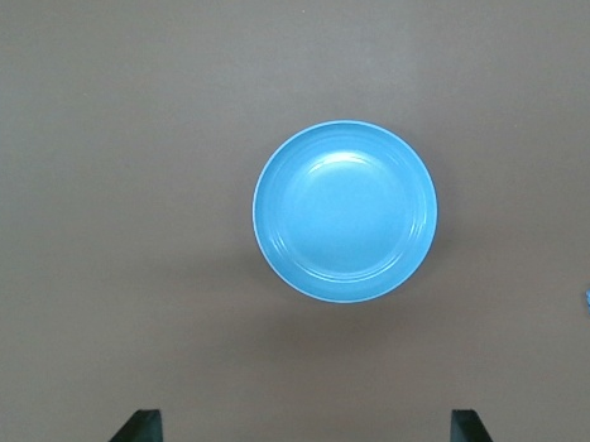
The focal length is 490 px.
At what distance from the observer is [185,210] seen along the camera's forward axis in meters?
0.559

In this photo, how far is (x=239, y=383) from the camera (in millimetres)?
583

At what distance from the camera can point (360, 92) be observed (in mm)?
528

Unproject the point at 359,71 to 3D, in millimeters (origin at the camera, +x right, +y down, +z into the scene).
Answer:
(70, -161, 526)

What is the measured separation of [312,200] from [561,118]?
289mm

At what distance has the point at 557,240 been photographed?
534 mm

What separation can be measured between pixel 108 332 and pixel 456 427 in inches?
20.57

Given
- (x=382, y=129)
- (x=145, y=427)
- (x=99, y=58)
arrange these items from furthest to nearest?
1. (x=99, y=58)
2. (x=382, y=129)
3. (x=145, y=427)

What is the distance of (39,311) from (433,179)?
0.476 metres

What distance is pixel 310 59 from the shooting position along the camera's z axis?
52.8 cm

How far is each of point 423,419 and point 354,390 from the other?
0.093 m

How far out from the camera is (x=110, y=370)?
592 millimetres

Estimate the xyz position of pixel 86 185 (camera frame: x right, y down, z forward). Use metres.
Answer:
(-0.229, -0.039, 0.563)

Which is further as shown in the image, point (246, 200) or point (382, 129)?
point (246, 200)

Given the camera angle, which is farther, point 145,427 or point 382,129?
point 382,129

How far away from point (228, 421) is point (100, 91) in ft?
1.324

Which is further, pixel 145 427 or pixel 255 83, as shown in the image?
pixel 255 83

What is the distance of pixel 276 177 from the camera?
1.763ft

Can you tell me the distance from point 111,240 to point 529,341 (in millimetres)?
498

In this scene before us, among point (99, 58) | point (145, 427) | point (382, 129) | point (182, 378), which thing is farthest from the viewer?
point (182, 378)

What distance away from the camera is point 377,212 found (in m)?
0.540

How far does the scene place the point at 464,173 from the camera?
1.746ft

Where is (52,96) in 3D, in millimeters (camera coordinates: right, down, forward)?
(-259, -133, 552)
